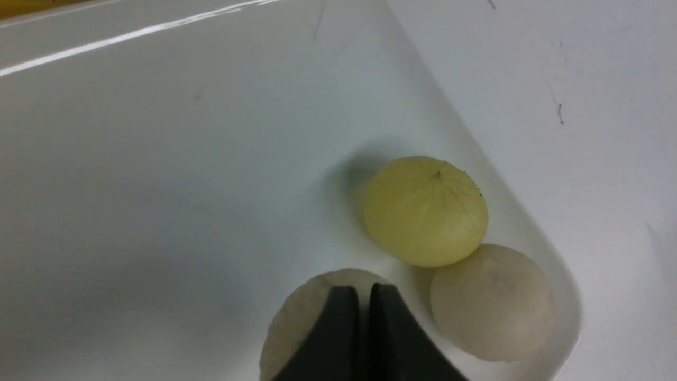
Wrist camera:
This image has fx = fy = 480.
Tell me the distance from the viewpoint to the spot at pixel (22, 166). Maybe 16.9 centimeters.
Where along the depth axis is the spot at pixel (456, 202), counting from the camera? 19.6 centimeters or so.
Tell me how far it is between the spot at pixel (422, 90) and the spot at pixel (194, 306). Best guess: 16.9 centimeters.
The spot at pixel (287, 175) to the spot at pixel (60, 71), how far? About 9.7 centimeters.
